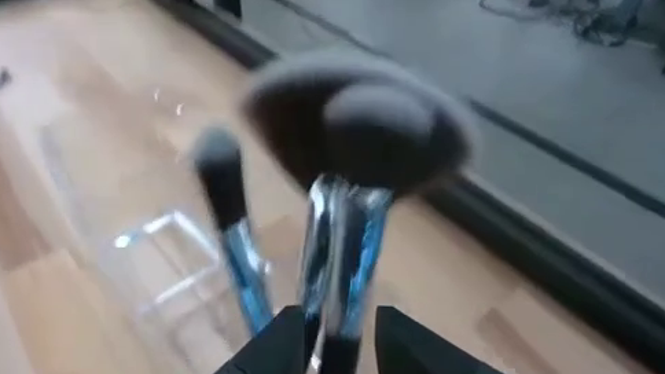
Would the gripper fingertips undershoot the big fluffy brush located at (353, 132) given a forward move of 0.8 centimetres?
Yes.
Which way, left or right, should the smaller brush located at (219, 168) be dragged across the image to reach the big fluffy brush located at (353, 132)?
Right.
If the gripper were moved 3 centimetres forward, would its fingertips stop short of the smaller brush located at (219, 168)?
No.
